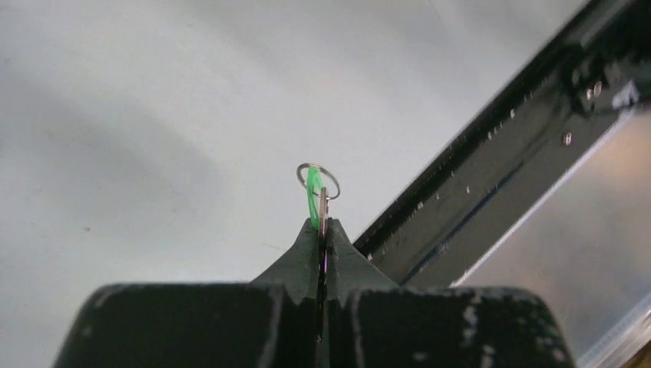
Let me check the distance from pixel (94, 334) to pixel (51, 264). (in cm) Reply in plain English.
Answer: The Euclidean distance from pixel (94, 334) to pixel (51, 264) measures 31.6 cm.
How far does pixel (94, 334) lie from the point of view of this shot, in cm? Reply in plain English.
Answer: The distance from the camera to pixel (94, 334) is 3.2 cm.
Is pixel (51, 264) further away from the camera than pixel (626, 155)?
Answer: No
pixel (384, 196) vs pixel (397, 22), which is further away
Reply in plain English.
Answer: Comparing pixel (384, 196) with pixel (397, 22), the object at greater depth is pixel (384, 196).
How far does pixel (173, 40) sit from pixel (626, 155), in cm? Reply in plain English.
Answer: The distance of pixel (626, 155) from pixel (173, 40) is about 52.1 cm.
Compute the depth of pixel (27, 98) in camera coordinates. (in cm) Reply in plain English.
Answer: The z-distance from the camera to pixel (27, 98) is 22.7 cm.
